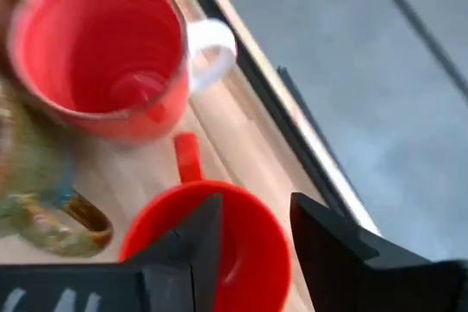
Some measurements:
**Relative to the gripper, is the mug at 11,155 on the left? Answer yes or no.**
Yes.

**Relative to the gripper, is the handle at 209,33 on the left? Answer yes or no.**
Yes.

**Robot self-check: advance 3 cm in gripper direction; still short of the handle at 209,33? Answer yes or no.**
Yes.

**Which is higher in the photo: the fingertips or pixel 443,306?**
The fingertips.

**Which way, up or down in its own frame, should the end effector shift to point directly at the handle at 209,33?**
Up.

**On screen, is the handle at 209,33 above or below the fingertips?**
Above.

